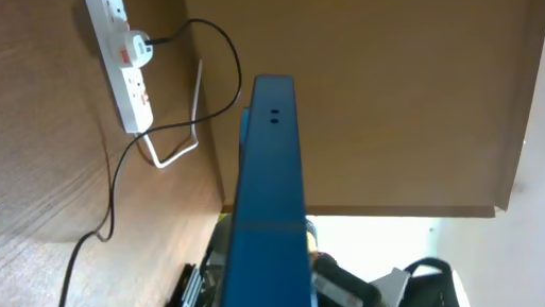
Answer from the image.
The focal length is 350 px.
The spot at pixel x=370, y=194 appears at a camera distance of 0.98 m.
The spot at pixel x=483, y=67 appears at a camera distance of 0.79 m.
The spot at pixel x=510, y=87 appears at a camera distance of 0.79 m.
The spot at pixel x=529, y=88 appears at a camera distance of 0.79 m.
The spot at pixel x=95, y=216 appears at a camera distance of 0.46 m.
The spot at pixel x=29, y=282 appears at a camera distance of 0.35 m.
